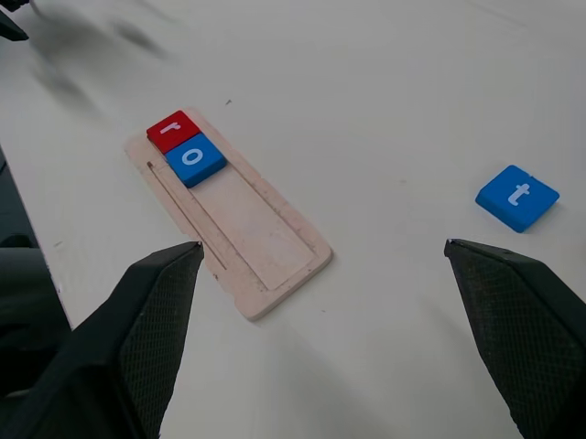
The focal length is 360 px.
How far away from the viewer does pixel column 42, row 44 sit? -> 353 mm
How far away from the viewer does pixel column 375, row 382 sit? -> 163 mm
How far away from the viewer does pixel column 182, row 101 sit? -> 287 mm
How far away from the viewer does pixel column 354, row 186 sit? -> 226 mm
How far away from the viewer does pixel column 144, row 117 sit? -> 283 mm
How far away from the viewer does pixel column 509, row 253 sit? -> 82 mm
